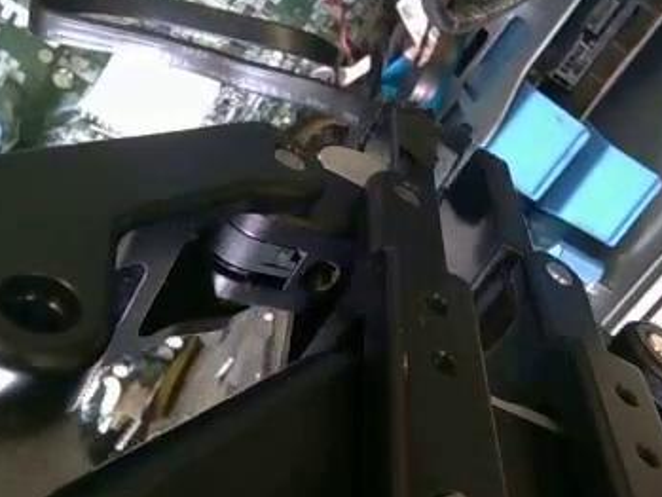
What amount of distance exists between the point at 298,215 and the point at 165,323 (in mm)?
23

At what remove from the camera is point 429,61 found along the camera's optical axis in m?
0.229

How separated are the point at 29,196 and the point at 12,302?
1.4 centimetres

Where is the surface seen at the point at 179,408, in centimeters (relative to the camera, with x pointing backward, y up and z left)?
(-37.6, -7.7, 7.2)

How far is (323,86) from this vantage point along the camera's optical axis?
156mm

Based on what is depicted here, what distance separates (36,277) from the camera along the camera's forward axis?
7.3 cm

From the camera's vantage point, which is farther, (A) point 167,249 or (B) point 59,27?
(B) point 59,27

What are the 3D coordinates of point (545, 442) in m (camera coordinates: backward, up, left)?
(-0.087, -0.023, -0.025)

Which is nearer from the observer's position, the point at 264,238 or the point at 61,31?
the point at 264,238

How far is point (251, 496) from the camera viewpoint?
6.9 centimetres

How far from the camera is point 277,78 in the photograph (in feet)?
0.521

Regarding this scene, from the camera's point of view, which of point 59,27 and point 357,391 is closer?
point 357,391

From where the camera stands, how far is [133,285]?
94mm

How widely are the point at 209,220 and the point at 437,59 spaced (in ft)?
0.491

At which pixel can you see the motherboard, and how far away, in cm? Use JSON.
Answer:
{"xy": [184, 31], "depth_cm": 17.5}

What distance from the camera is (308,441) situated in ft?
0.251

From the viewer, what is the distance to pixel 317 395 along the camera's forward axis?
0.270 feet

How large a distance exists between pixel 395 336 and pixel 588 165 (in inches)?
5.98
